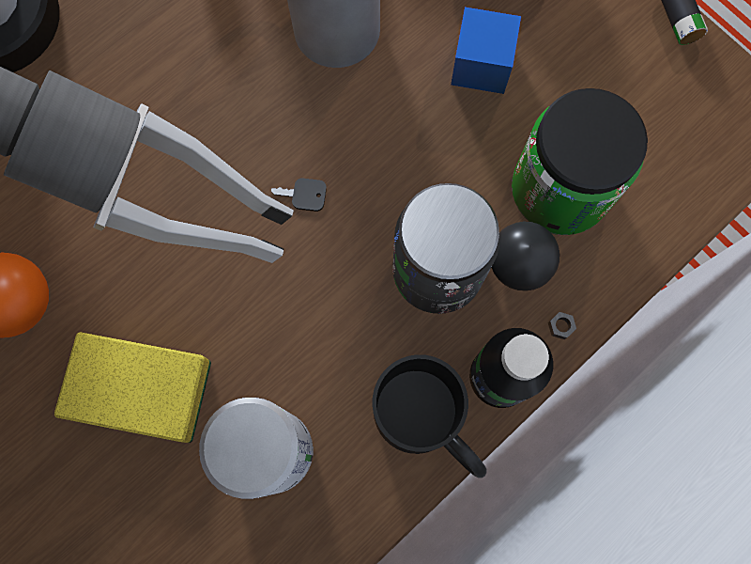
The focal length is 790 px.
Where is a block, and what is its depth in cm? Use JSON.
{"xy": [485, 50], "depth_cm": 66.6}
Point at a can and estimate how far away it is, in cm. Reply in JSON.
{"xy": [254, 448], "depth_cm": 51.9}
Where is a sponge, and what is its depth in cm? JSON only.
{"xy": [133, 387], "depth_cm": 62.2}
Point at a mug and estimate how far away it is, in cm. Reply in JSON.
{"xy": [424, 409], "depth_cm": 64.1}
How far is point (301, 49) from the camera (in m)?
0.715
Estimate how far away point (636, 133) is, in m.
0.580
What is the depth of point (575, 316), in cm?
66.2
